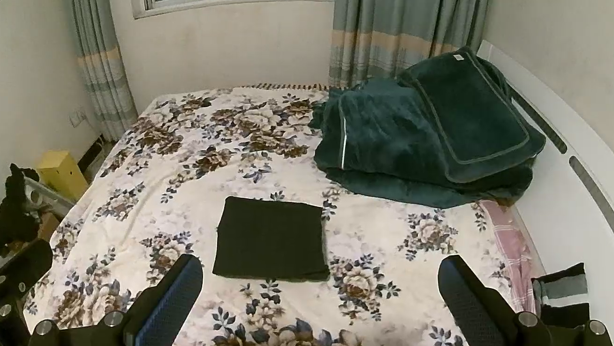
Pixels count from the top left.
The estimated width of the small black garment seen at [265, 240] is 34.9 cm.
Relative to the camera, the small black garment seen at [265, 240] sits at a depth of 90.1 cm.
